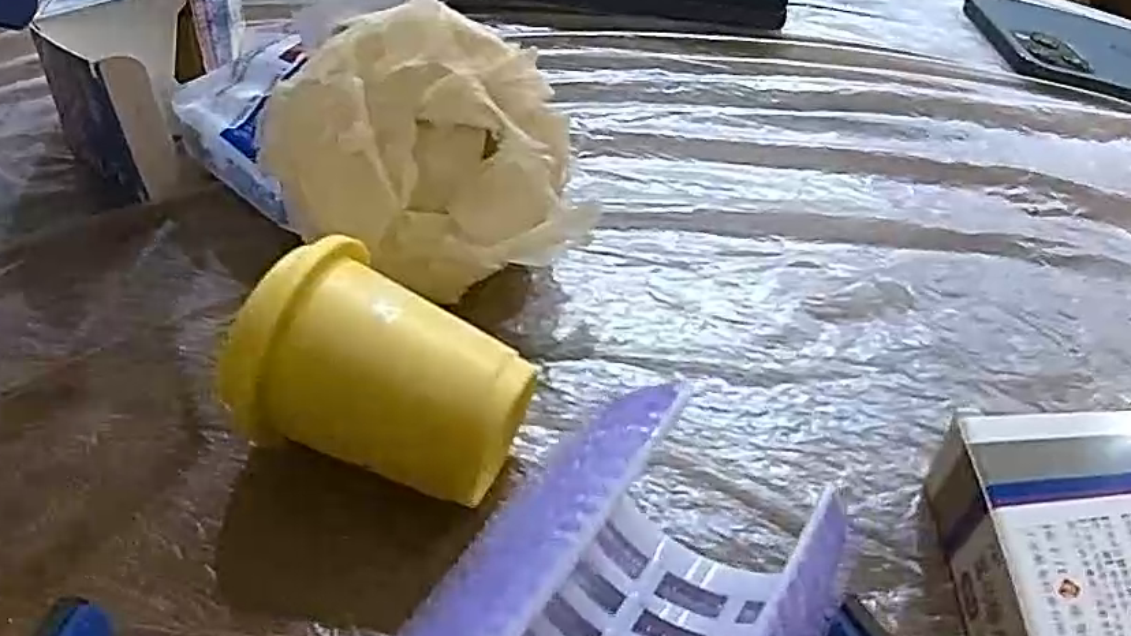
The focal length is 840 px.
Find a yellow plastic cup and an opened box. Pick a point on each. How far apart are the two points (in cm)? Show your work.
Yellow plastic cup: pixel (383, 377), depth ≈ 12.1 cm
Opened box: pixel (123, 63), depth ≈ 17.0 cm
Difference across the image ≈ 9.7 cm
Depth difference = 17.0 - 12.1 = 4.9 cm
Total distance = √(difference across the image² + depth difference²) = √(9.7² + 4.9²) = 10.9 cm
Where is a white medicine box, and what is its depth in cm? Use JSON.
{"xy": [1107, 595], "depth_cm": 9.5}
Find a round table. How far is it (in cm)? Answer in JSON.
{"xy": [984, 281], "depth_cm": 16.4}
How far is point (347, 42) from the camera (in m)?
0.138
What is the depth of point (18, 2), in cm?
23.4
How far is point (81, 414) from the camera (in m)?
0.153
